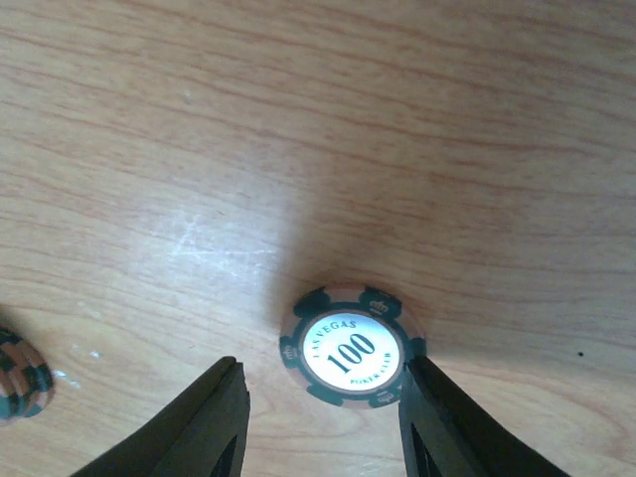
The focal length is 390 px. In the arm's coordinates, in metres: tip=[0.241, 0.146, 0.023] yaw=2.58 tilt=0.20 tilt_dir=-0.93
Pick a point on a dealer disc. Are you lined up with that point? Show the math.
Dealer disc: pixel (350, 337)
Where the gripper would land: (329, 353)
Gap right in the picture ≈ 0.006 m
Gap up in the picture ≈ 0.006 m
Picture right, in the arm's axes = (cos(yaw), sin(yaw)) = (cos(2.58), sin(2.58)) = (-0.846, 0.533)
Picture up, in the arm's axes = (-sin(yaw), cos(yaw)) = (-0.533, -0.846)
Move = gap right × picture right + gap up × picture up = 0.006 × (-0.846, 0.533) + 0.006 × (-0.533, -0.846) = (-0.008, -0.002) m
Target = tip + move = (0.241, 0.146) + (-0.008, -0.002) = (0.233, 0.144) m
Length of the move = √((-0.008)² + (-0.002)²) = 0.008 m
Lined up (within 0.02 m)? 0.008 < 0.02, so yes
